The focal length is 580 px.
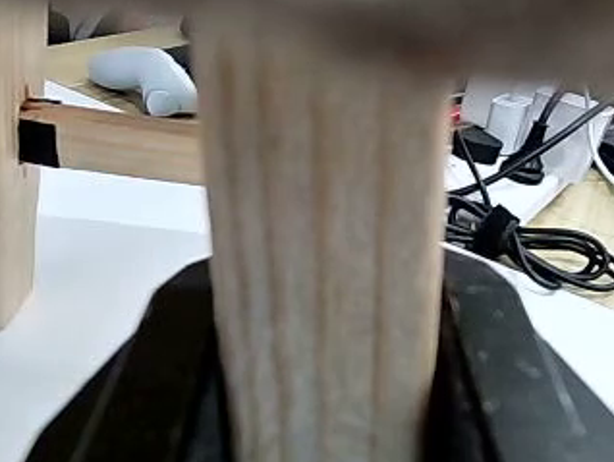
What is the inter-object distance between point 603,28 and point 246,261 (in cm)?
4.1

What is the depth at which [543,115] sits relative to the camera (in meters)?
0.45

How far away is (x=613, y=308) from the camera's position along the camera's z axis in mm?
374

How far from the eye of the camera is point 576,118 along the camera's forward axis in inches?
17.31

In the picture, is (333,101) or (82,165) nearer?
(333,101)

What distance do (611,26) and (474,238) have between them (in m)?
0.36

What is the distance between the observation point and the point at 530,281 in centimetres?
37.2

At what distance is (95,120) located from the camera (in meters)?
0.23

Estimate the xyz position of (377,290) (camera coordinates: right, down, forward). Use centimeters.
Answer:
(0.7, 0.6, 6.1)

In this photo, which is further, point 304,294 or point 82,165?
point 82,165

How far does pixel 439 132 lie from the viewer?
0.194 ft

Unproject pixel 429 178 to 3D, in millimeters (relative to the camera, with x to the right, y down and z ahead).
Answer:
(13, -5, 60)

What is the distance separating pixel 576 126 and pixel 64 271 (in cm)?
36.4

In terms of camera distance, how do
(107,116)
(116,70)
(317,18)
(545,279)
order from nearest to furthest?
(317,18) < (107,116) < (545,279) < (116,70)

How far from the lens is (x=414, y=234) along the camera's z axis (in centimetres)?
6.0

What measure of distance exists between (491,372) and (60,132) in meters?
0.21

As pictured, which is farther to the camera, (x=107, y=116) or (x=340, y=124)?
(x=107, y=116)

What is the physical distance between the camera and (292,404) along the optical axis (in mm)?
66

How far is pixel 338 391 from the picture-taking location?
65 mm

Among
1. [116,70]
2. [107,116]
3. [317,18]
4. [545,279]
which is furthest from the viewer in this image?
[116,70]

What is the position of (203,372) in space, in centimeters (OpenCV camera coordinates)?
(-1.1, 1.5, 6.4)

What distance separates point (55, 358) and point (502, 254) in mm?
277

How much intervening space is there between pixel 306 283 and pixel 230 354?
0.01 m
